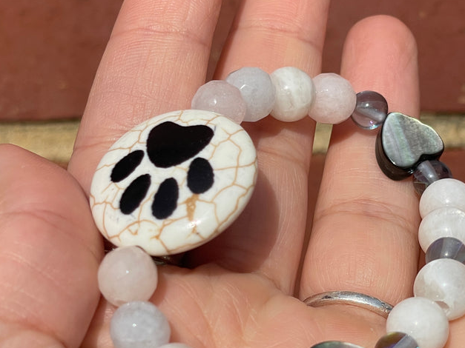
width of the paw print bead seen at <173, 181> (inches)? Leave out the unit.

1.1

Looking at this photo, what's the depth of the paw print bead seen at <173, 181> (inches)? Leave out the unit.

7.1

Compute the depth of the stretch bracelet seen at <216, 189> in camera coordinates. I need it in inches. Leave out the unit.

7.0

